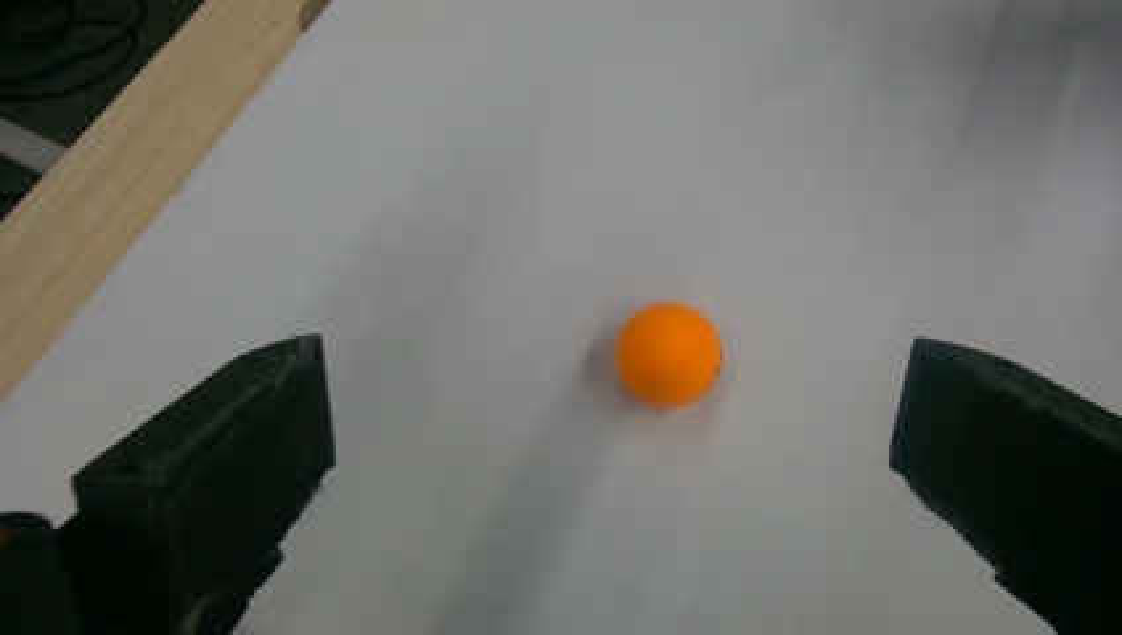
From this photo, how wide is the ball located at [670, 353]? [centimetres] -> 3.9 centimetres
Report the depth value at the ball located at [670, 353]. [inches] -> 8.3 inches
